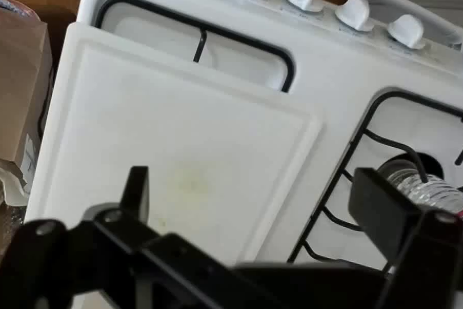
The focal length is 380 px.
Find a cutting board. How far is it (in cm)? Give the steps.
Location: (151, 111)
Opposite edges: (47, 120), (295, 176)
Span in the image = sqrt((295 - 47)**2 + (176 - 120)**2) = 254 px
Real span ~ 28.6 cm
Distance = focal length * real span / span in the image = 380 * 28.6 / 254 = 42.8 cm
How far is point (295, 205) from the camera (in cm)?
48.0
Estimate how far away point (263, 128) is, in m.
0.41
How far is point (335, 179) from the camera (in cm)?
47.1
